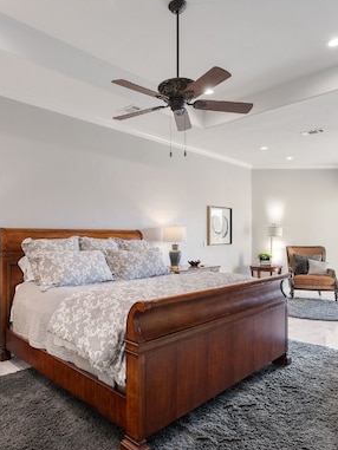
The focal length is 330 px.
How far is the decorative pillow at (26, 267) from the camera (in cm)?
331.1
